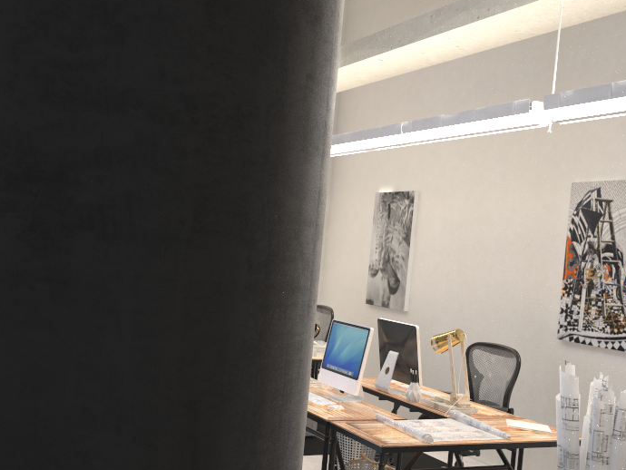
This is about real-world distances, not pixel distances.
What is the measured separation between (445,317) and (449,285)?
0.96 ft

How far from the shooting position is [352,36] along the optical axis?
30.9 ft

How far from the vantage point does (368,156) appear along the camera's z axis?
29.0 feet

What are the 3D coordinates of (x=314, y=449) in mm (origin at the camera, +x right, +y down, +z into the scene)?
(11, 1784, 6623)

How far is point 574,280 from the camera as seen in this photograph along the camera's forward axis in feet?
19.5

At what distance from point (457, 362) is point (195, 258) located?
6.58 meters

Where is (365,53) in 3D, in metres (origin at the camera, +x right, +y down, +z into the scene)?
(0.39, -1.35, 6.05)

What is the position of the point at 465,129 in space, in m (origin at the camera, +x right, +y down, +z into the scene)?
(0.90, -0.62, 4.76)

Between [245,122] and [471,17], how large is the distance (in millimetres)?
4401

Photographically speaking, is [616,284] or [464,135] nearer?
[464,135]

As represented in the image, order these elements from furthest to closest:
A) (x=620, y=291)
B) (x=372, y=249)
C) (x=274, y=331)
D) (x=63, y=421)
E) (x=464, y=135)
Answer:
(x=372, y=249) → (x=620, y=291) → (x=464, y=135) → (x=274, y=331) → (x=63, y=421)

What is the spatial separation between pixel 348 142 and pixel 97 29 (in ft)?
17.2

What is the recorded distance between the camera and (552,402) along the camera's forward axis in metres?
6.09

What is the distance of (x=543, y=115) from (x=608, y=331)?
208 cm

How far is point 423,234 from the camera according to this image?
307 inches

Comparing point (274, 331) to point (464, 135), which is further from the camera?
point (464, 135)

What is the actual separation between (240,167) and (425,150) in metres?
7.20

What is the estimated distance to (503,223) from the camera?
22.2ft

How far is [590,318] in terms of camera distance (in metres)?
5.79

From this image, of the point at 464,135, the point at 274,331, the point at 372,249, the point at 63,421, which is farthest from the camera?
the point at 372,249

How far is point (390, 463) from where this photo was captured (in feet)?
21.0

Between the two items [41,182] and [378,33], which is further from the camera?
[378,33]

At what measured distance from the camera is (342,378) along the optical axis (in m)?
4.95
